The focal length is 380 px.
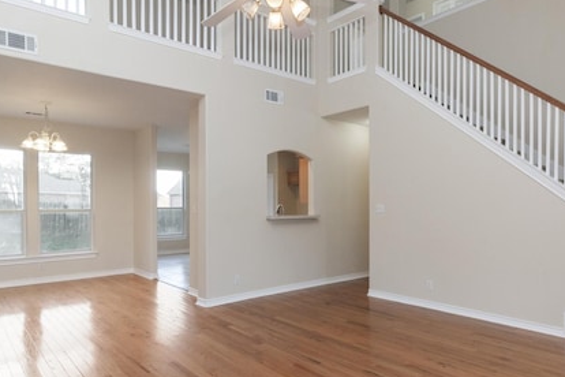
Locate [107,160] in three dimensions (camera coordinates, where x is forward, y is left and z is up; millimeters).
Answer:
(7165, 3173, 480)

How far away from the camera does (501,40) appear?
212 inches

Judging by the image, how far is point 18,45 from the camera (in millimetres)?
3744

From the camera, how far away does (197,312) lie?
4.54m

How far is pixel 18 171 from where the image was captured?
6371 millimetres

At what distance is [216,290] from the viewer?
190 inches

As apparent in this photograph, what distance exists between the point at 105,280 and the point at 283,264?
320cm

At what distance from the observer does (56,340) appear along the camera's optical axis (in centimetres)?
361

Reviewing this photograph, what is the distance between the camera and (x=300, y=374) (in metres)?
2.78

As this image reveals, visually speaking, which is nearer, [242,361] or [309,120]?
[242,361]

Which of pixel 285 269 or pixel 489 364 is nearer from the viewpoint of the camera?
pixel 489 364

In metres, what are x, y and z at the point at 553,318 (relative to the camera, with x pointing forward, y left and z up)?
(3.52, -2.64, -1.27)

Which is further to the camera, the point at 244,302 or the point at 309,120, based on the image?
the point at 309,120

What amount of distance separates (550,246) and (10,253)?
7.42 metres

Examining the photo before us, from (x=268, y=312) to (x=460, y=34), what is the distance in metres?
5.02

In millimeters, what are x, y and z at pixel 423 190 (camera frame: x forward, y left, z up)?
(4609, -1737, -37)

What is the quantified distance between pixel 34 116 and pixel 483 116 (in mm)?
6469

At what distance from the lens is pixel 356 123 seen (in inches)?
255

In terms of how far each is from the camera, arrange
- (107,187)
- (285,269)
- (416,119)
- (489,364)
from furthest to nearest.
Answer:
(107,187) → (285,269) → (416,119) → (489,364)

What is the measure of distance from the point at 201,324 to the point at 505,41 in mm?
5444

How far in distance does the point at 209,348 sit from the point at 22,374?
140 cm

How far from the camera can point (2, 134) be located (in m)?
6.21

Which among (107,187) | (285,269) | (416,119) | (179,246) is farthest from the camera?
(179,246)
